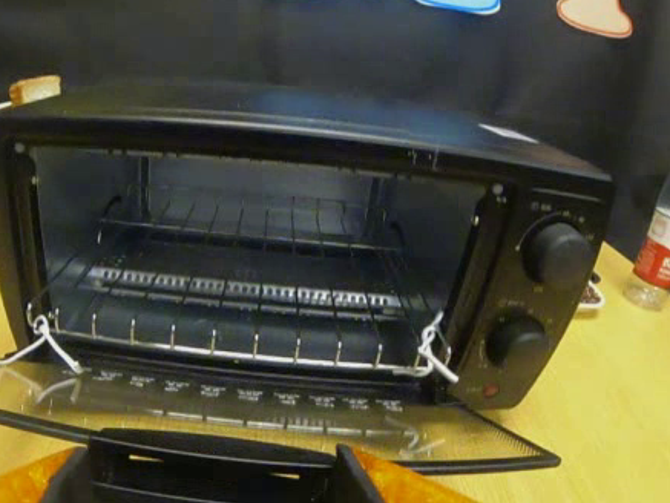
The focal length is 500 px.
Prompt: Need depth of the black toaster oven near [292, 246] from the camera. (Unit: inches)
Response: Estimated at 16.8 inches.

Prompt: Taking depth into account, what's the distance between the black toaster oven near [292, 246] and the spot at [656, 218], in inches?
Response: 16.2 inches

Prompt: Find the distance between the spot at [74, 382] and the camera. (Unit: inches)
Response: About 9.8 inches.

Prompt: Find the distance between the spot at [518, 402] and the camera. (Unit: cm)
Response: Its depth is about 28.8 centimeters.

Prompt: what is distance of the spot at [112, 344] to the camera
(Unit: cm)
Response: 26.3 centimeters, roughly.

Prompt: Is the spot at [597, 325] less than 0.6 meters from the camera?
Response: yes

